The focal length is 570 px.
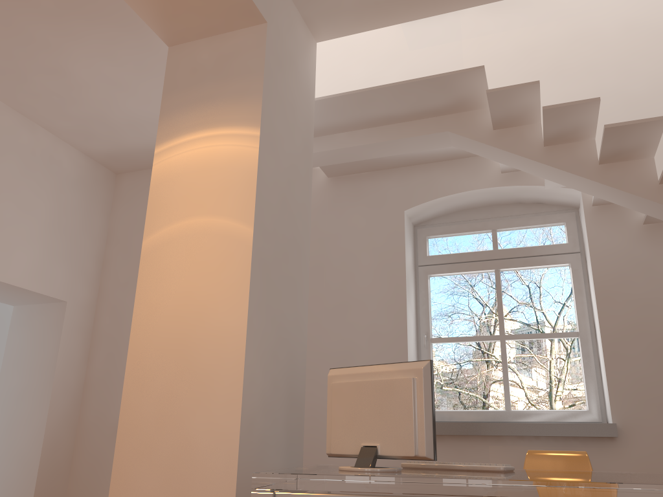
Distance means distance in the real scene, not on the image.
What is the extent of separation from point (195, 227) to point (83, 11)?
1.82m

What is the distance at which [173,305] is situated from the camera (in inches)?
107

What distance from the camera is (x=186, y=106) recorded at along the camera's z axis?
10.2 ft

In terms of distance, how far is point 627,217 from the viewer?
3986 mm

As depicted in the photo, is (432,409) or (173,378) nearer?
(432,409)

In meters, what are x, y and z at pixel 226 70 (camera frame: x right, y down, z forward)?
(-0.57, -0.96, 3.09)

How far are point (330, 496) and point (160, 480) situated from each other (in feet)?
3.18

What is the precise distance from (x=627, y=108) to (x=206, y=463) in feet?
12.4

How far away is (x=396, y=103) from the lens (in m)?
3.84

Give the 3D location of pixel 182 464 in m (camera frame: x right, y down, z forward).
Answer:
(-0.64, 0.93, 2.45)

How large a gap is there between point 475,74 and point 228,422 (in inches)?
98.0

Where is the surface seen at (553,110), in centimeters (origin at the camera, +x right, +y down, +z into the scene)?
(126, -78, 326)

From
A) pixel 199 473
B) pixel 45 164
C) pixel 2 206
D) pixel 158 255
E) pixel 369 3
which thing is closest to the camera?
pixel 199 473

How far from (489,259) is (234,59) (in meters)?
2.55

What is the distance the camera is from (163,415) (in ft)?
8.41

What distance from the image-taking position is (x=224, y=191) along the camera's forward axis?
2836 mm

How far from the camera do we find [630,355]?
3711 millimetres

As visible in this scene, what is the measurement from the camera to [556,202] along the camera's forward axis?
4487 millimetres

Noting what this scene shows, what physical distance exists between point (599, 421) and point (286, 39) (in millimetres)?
3252

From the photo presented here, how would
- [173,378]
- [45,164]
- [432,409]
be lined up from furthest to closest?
1. [45,164]
2. [173,378]
3. [432,409]

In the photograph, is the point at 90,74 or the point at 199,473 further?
the point at 90,74

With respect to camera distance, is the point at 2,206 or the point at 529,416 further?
the point at 2,206

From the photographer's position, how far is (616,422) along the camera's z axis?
3.62 meters
